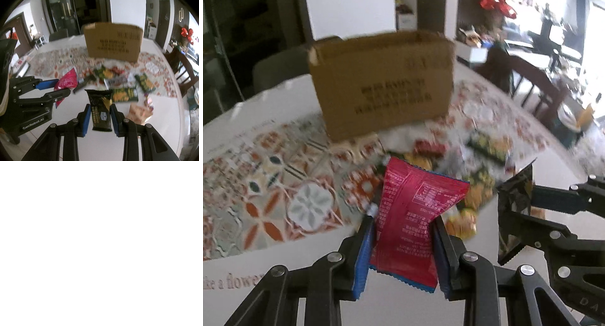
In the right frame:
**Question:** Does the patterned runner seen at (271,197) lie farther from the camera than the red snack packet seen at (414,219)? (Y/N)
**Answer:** Y

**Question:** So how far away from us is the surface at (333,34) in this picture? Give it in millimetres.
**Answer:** 1064

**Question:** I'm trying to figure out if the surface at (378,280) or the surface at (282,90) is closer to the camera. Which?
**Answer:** surface at (378,280)

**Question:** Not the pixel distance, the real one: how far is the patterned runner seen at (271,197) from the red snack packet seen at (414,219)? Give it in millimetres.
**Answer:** 269

